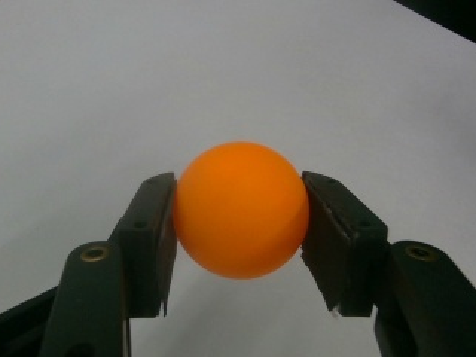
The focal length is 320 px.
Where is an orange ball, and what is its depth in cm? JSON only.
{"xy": [240, 213], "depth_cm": 6.9}
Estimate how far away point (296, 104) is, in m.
0.259
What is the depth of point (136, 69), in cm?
24.6
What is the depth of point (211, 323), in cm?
15.5
